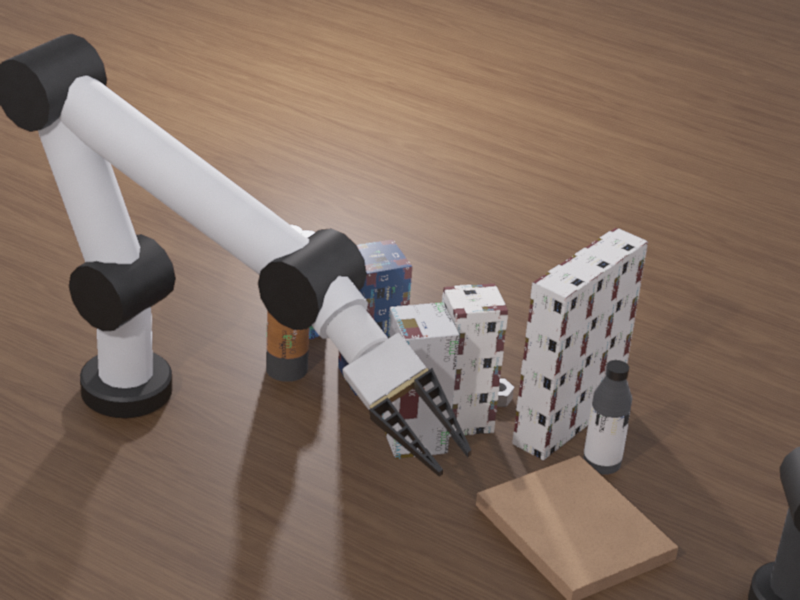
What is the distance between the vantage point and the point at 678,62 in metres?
3.29

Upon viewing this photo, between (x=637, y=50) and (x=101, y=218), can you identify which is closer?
(x=101, y=218)

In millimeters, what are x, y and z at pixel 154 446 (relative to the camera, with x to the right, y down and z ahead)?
(-327, 195, 2157)

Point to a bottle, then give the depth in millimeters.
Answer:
[609,419], 2116 millimeters

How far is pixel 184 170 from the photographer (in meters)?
2.02

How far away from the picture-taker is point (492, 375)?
7.122 feet

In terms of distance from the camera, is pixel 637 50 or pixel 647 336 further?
pixel 637 50

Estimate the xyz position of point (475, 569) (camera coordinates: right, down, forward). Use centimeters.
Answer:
(9.3, 33.2, 199.5)

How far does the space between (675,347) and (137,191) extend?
0.94m

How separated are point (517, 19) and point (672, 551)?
5.500ft

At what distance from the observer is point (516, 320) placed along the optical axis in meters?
2.46

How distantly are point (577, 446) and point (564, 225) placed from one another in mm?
597

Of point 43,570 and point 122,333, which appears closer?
point 43,570

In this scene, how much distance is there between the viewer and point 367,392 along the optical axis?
1.97m

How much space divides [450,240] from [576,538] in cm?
75.5

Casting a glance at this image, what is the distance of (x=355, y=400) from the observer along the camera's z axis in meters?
2.27

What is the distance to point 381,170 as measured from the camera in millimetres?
2834

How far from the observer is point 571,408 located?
2.19m
